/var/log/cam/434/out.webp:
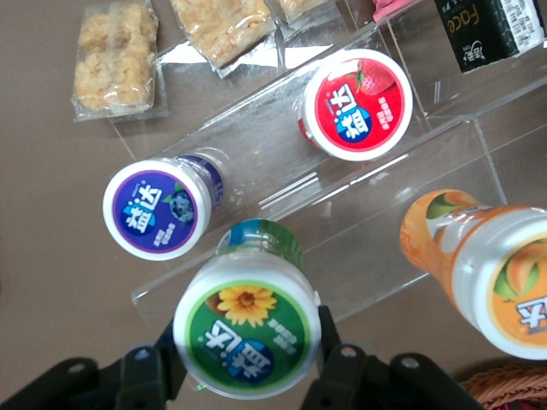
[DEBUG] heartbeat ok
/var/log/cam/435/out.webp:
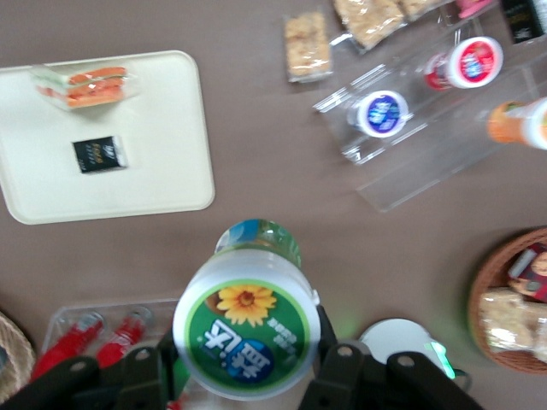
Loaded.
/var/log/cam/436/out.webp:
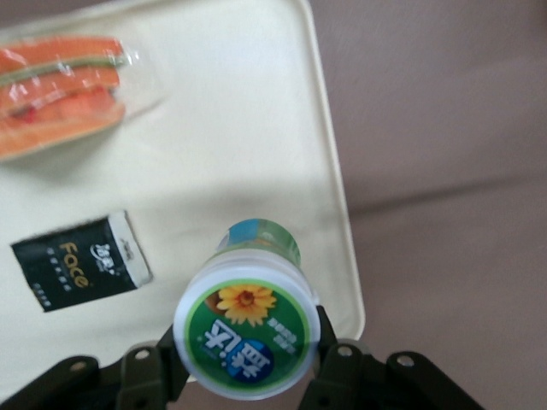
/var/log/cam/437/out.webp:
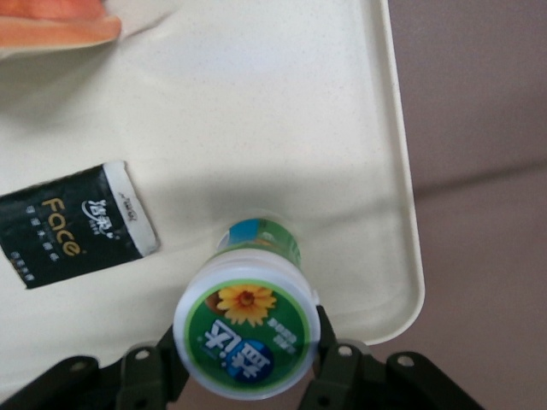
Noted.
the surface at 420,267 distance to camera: 19.3cm.
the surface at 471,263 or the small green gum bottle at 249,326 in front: The small green gum bottle at 249,326.
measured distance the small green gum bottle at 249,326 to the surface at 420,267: 12.1cm.
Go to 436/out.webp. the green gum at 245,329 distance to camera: 11.8cm.
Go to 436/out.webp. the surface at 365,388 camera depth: 9.3cm.
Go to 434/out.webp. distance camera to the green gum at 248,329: 11.8cm.
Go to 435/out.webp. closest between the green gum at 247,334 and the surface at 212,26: The green gum at 247,334.
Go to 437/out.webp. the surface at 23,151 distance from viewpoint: 18.9cm.
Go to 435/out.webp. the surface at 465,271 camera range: 61.9cm.
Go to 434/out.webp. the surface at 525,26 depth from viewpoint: 18.2cm.
